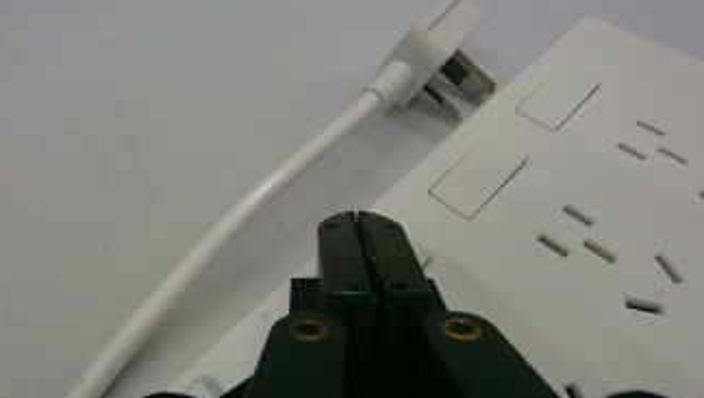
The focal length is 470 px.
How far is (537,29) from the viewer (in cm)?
21.7

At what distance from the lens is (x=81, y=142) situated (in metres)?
0.170

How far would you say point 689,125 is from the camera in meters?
0.148

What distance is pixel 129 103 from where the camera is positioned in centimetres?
18.4

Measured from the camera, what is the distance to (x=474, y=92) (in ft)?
0.561

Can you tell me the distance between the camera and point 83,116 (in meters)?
0.178

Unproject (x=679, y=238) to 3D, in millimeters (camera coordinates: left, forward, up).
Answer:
(-82, 124, -10)

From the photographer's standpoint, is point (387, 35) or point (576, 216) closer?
point (576, 216)

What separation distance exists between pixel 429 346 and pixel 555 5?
0.695 ft

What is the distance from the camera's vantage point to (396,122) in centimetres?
18.1

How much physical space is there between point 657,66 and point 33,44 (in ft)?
0.816

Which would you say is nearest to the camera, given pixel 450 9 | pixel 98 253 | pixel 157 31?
pixel 98 253

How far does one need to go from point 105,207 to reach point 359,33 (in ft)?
0.425

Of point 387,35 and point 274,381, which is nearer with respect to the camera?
point 274,381

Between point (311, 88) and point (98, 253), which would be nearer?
point (98, 253)

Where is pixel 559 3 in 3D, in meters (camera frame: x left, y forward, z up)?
(-0.095, 0.230, 0.090)

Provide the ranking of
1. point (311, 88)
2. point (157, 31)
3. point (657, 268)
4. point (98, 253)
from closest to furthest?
1. point (657, 268)
2. point (98, 253)
3. point (311, 88)
4. point (157, 31)

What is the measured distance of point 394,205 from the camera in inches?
5.03

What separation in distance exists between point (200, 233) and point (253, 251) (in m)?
0.019

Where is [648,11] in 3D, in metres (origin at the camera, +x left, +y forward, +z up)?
(-0.133, 0.227, 0.084)

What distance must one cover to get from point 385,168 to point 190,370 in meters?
0.097

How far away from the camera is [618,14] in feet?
0.740

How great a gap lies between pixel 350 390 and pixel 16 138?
0.556 feet
